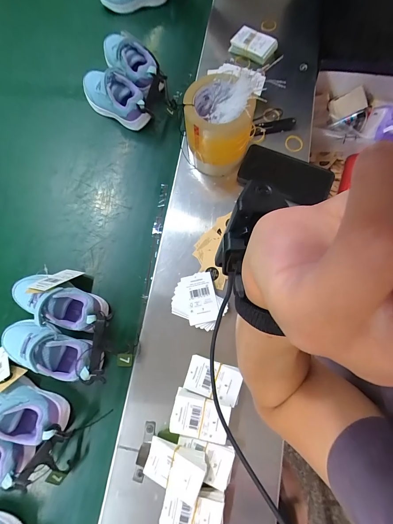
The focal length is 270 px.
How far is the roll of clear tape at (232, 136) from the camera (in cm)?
45.2
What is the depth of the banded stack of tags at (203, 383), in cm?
40.5
